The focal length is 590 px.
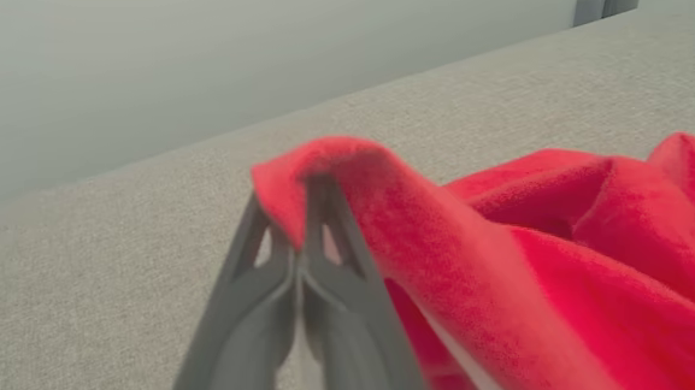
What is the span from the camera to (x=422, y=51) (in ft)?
2.579

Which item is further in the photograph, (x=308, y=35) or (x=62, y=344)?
(x=308, y=35)

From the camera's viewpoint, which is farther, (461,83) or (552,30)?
(552,30)

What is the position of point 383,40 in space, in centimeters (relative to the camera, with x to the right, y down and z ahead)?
(4.6, -19.8, 75.0)

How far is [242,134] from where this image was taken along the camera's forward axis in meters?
0.447

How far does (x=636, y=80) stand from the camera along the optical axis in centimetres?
42.7

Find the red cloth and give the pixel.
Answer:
(622, 288)

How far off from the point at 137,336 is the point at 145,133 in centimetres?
45.2

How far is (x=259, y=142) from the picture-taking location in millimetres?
427

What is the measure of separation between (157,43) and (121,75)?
0.055 meters

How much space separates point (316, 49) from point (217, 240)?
0.430m

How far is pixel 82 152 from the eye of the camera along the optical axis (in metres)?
0.688

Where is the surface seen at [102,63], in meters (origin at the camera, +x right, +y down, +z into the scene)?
(-0.271, -0.143, 0.626)

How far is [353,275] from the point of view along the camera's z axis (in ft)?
0.267

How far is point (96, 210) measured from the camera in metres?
0.386

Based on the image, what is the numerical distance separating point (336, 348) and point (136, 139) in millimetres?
685

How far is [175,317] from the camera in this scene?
0.305 metres
